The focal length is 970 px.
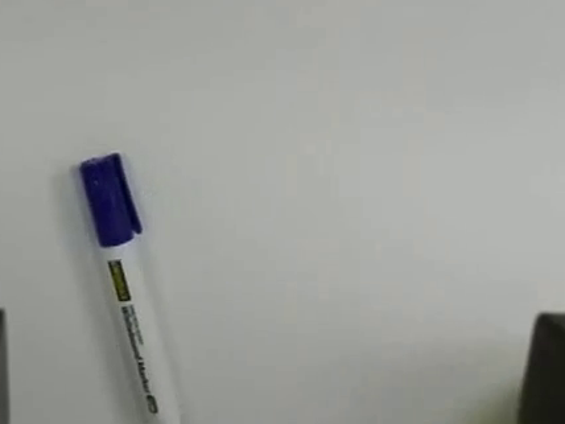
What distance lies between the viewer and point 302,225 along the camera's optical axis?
0.446 meters

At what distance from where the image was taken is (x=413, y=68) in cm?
44.0

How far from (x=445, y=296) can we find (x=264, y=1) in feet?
0.527

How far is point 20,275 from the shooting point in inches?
16.54

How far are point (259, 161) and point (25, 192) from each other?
0.341 ft

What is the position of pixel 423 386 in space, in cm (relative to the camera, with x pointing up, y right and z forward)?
(-8.3, 6.4, 47.9)

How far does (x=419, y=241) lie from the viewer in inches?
18.13

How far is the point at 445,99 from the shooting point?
17.60 inches

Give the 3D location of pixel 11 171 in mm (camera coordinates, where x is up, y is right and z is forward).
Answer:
(18, -117, 408)

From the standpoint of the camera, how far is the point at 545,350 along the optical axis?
16.5 centimetres

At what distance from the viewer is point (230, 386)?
0.457 meters

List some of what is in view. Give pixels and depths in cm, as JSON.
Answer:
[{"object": "table", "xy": [363, 45], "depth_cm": 43.3}]

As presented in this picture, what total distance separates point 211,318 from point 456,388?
12.4cm

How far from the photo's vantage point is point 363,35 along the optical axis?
43.2 cm

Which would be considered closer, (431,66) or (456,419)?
(431,66)

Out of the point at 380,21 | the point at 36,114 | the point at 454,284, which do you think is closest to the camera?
the point at 36,114

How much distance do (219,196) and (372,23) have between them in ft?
0.322

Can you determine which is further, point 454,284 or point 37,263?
point 454,284
